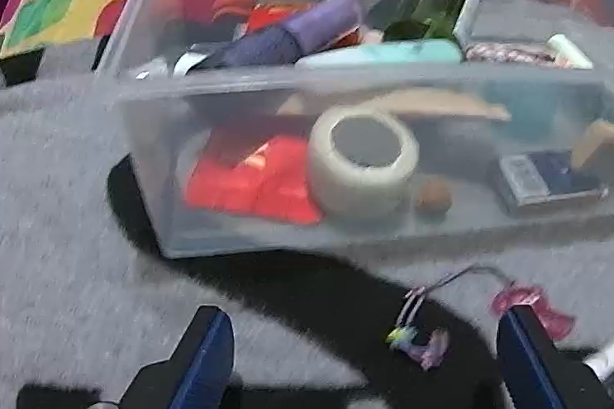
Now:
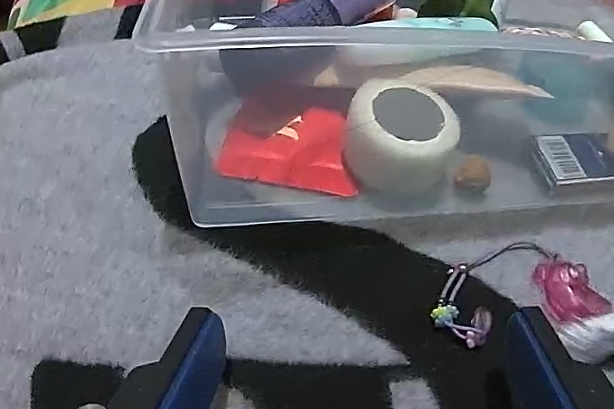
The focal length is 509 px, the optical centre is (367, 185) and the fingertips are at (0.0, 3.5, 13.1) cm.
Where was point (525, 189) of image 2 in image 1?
[488, 210]
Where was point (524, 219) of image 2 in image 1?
[486, 239]
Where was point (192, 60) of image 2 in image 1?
[150, 103]
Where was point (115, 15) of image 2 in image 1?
[93, 45]
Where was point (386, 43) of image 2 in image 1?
[345, 73]
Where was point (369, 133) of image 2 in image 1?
[329, 163]
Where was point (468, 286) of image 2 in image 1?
[426, 308]
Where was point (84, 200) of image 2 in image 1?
[61, 232]
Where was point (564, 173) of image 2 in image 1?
[527, 192]
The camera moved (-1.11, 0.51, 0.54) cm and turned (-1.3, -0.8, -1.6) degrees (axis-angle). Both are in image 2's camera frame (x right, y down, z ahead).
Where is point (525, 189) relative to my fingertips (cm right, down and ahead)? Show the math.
Match in image 1: (488, 210)
Lens distortion: too large to triangulate
Depth by eye ≈ 17.6 cm
Right of the camera ≈ 5.7 cm
Down from the camera ≈ 0.1 cm
Offset = (right, down, depth) − fingertips = (5.7, 0.1, 17.6) − (0.0, 3.5, 13.1) = (5.7, -3.4, 4.5) cm
If I closed now, would that point be between the fingertips? no
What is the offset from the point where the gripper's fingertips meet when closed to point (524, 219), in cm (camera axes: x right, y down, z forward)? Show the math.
Match in image 1: (486, 239)
Lens distortion: too large to triangulate
Depth by eye ≈ 18.3 cm
Right of the camera ≈ 5.9 cm
Down from the camera ≈ 1.3 cm
Offset = (right, down, depth) − fingertips = (5.9, 1.3, 18.3) − (0.0, 3.5, 13.1) = (5.9, -2.2, 5.2) cm
If I closed now, would that point be between the fingertips? no
